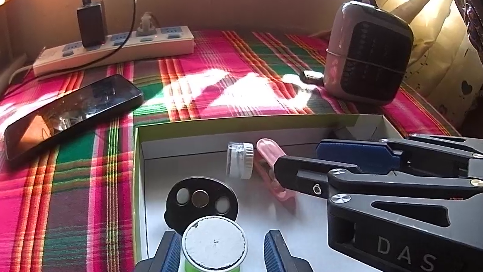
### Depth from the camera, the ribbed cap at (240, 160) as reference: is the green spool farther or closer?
closer

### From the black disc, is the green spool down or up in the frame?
down

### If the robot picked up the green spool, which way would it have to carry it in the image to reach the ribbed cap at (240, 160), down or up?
up

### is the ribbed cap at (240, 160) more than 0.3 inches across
Yes.

